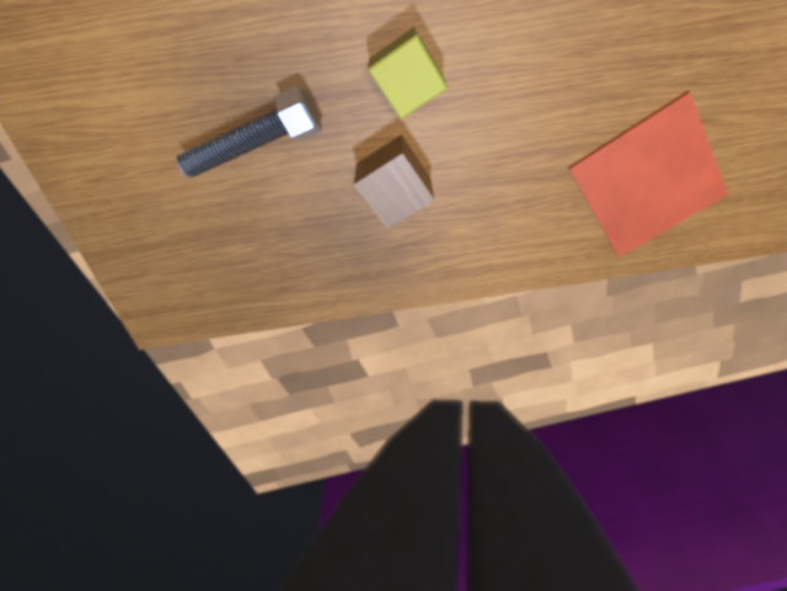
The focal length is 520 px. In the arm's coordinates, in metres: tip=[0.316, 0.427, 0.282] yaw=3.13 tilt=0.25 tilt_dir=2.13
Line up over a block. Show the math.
Block: pixel (406, 73)
Where the gripper would land: (413, 86)
Gap right in the picture ≈ -0.003 m
Gap up in the picture ≈ 0.007 m
Picture right, in the arm's axes = (cos(yaw), sin(yaw)) = (cos(3.13), sin(3.13)) = (-1.000, 0.012)
Picture up, in the arm's axes = (-sin(yaw), cos(yaw)) = (-0.012, -1.000)
Move = gap right * picture right + gap up * picture up = -0.003 * (-1.000, 0.012) + 0.007 * (-0.012, -1.000) = (0.003, -0.007) m
Goal = tip + move = (0.316, 0.427) + (0.003, -0.007) = (0.319, 0.420) m
Distance to move = sqrt(0.003^2 + (-0.007)^2) = 0.008 m
Already lined up (within 0.02 m)? 0.008 < 0.02, so yes
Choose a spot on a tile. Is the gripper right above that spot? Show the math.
Tile: pixel (651, 175)
Where the gripper would land: (413, 86)
Gap right in the picture ≈ 0.164 m
Gap up in the picture ≈ -0.070 m
Picture right, in the arm's axes = (cos(yaw), sin(yaw)) = (cos(3.13), sin(3.13)) = (-1.000, 0.012)
Picture up, in the arm's axes = (-sin(yaw), cos(yaw)) = (-0.012, -1.000)
Move = gap right * picture right + gap up * picture up = 0.164 * (-1.000, 0.012) + (-0.070) * (-0.012, -1.000) = (-0.163, 0.072) m
Goal = tip + move = (0.316, 0.427) + (-0.163, 0.072) = (0.153, 0.499) m
Distance to move = sqrt((-0.163)^2 + 0.072^2) = 0.178 m
Lined up (within 0.02 m)? 0.178 >= 0.02, so no
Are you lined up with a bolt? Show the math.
Bolt: pixel (255, 133)
Where the gripper would land: (413, 86)
Gap right in the picture ≈ -0.093 m
Gap up in the picture ≈ -0.027 m
Picture right, in the arm's axes = (cos(yaw), sin(yaw)) = (cos(3.13), sin(3.13)) = (-1.000, 0.012)
Picture up, in the arm's axes = (-sin(yaw), cos(yaw)) = (-0.012, -1.000)
Move = gap right * picture right + gap up * picture up = -0.093 * (-1.000, 0.012) + (-0.027) * (-0.012, -1.000) = (0.093, 0.026) m
Goal = tip + move = (0.316, 0.427) + (0.093, 0.026) = (0.409, 0.453) m
Distance to move = sqrt(0.093^2 + 0.026^2) = 0.097 m
Lined up (within 0.02 m)? 0.097 >= 0.02, so no
